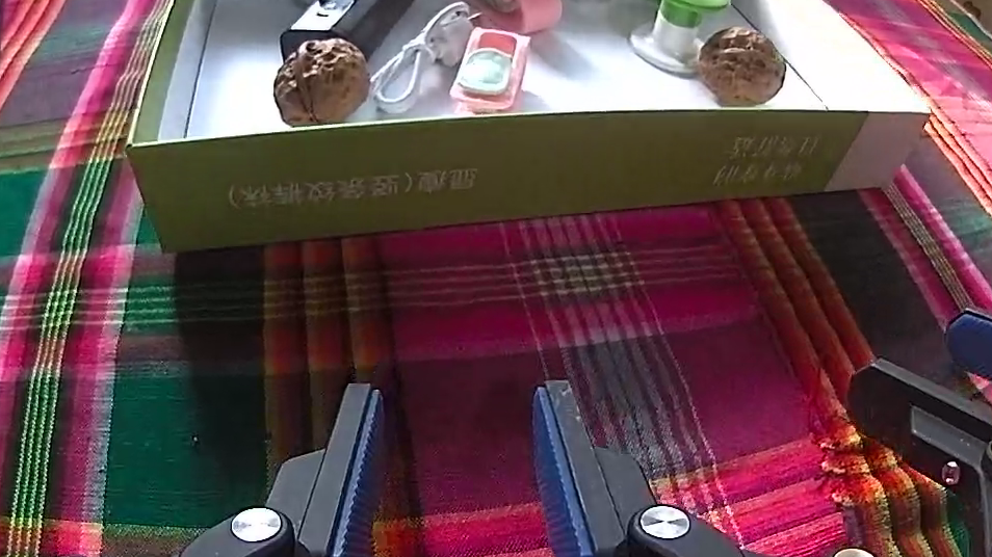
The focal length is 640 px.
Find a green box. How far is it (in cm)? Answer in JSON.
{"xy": [615, 134], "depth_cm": 14.9}
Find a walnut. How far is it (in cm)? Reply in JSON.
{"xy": [320, 82], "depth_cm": 16.9}
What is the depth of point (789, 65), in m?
0.239
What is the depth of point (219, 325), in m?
0.143
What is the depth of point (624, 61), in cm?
22.5
